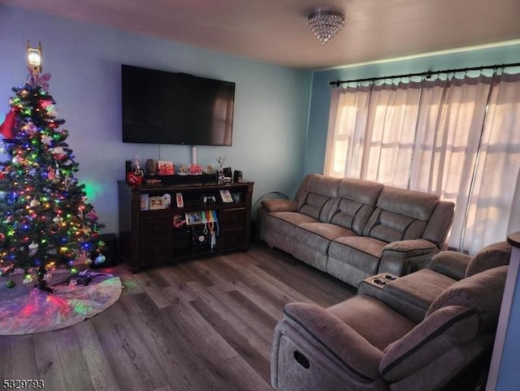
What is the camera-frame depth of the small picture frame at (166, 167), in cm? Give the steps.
Edges: (157, 167), (174, 167)
Physical span across the view ≈ 20.5 cm
Apparent span = 174 - 157 = 17 px
Focal length ≈ 320 px
Distance = focal length × physical span / apparent span = 320 × 20.5 / 17 = 385.9 cm
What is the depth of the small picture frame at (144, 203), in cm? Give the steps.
Edges: (144, 193), (144, 210)
Physical span across the view ≈ 17.6 cm
Apparent span = 210 - 193 = 17 px
Distance = focal length × physical span / apparent span = 320 × 17.6 / 17 = 331.3 cm
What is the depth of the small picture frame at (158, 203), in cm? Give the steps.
Edges: (148, 203), (165, 203)
Physical span across the view ≈ 17.5 cm
Apparent span = 165 - 148 = 17 px
Distance = focal length × physical span / apparent span = 320 × 17.5 / 17 = 329.4 cm
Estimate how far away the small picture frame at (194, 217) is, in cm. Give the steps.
Edges: (185, 219), (201, 217)
Physical span across the view ≈ 18.7 cm
Apparent span = √((201 - 185)² + (219 - 217)²) = 16 px
Distance = focal length × physical span / apparent span = 320 × 18.7 / 16 = 374.0 cm
